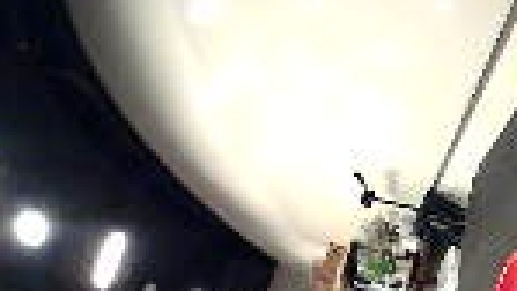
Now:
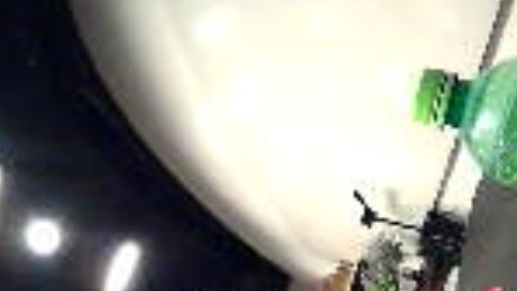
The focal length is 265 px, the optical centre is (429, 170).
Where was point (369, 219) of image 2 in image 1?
[369, 199]
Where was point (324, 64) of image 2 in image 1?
[334, 42]
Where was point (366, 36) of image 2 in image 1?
[380, 15]
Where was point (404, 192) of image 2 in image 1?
[403, 172]
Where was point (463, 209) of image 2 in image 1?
[462, 189]
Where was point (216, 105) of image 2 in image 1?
[213, 85]
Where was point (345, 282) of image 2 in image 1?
[337, 264]
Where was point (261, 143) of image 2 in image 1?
[259, 124]
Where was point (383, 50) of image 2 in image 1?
[397, 30]
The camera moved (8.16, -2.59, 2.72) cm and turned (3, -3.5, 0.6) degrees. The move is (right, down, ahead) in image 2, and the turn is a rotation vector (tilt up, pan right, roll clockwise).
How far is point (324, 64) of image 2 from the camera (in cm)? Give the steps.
Same point in image 1: (334, 42)
Lens distortion: too large to triangulate
Estimated depth: about 83.6 cm
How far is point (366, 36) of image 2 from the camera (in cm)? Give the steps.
Same point in image 1: (380, 15)
Lens distortion: too large to triangulate
Estimated depth: about 72.1 cm
